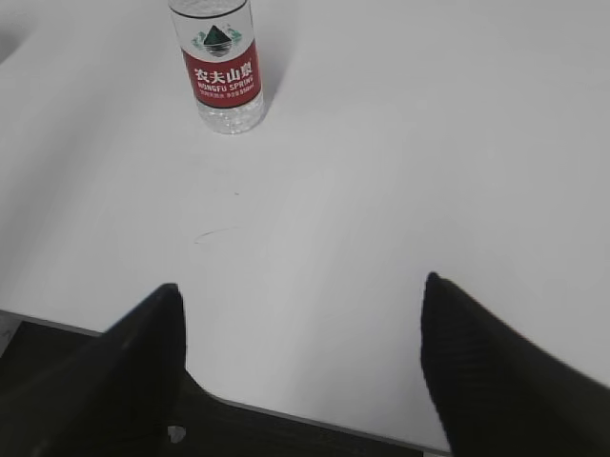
How far from the camera would you say the bottle near 221,67 is?
(A) 0.381 metres (B) 0.567 metres (C) 0.256 metres
A
between the point at 525,99 and the point at 587,239 which is further from camera
(A) the point at 587,239 (B) the point at 525,99
B
Which is nearer to us in this shot, the point at 559,397 or the point at 575,228?
(A) the point at 575,228 (B) the point at 559,397
B
How far are the point at 525,99 and the bottle near 221,67 from each other?
(A) 0.302 metres (B) 0.474 metres (C) 0.192 metres
A
Does the gap between the lens and the point at 77,394 exceed 0.045 metres?
(A) Yes (B) No
A
What's the length of the vector from the point at 587,239 to the point at 415,207?
(A) 0.027 metres (B) 0.046 metres (C) 0.079 metres (D) 0.137 metres
D
